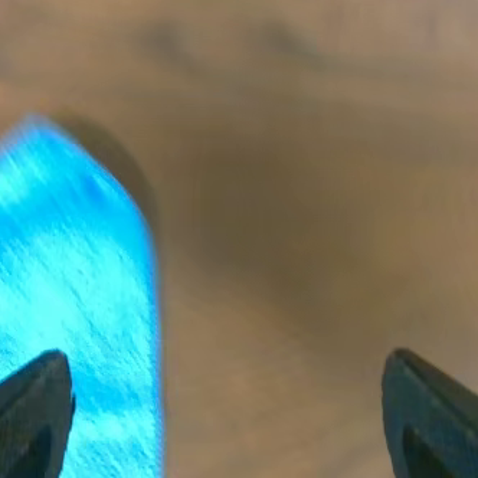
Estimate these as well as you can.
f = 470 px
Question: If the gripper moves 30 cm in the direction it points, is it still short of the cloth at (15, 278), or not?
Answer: no

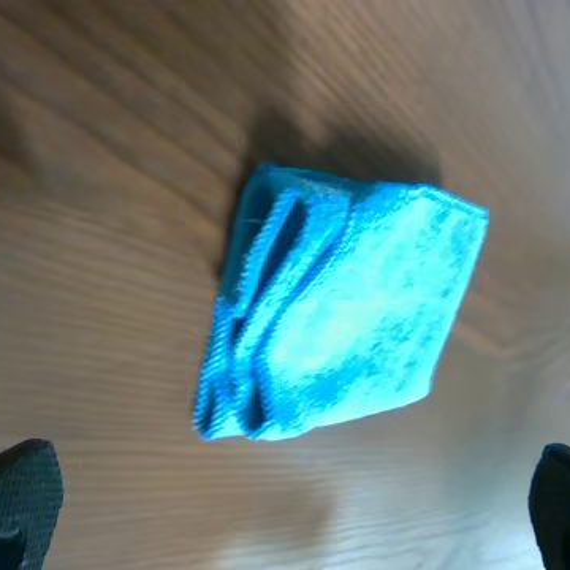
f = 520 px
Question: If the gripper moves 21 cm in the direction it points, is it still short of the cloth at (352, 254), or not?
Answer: no

